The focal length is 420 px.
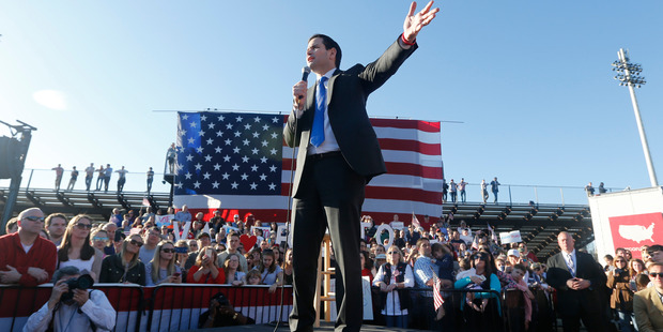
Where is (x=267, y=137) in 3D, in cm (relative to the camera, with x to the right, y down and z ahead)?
(-257, -115, 1689)

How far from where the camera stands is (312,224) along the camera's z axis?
2033 millimetres

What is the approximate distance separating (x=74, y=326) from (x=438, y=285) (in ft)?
13.6

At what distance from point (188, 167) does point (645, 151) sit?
18.7m

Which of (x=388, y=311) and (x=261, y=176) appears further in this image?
(x=261, y=176)

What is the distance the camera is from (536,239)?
76.3ft

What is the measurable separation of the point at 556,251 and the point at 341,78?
80.4 ft

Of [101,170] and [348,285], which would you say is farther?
[101,170]

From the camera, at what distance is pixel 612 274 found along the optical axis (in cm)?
673

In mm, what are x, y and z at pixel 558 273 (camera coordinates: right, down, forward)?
(3071, 1452, 5641)

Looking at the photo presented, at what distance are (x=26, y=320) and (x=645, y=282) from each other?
7.43m

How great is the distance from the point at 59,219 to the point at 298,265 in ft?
13.9

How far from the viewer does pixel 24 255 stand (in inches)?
148

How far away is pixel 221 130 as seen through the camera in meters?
16.6

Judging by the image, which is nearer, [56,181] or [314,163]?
[314,163]

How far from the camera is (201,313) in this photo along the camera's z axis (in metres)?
4.90

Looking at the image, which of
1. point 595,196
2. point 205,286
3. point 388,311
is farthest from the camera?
point 595,196

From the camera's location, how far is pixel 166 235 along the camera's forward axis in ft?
32.7

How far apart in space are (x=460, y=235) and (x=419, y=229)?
193 cm

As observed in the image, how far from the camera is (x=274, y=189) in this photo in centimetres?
1605

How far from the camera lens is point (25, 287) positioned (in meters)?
3.58

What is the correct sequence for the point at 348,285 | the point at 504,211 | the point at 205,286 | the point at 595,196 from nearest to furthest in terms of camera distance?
the point at 348,285
the point at 205,286
the point at 595,196
the point at 504,211

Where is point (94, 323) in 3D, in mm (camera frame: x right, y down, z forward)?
(-1993, 1327, 3512)
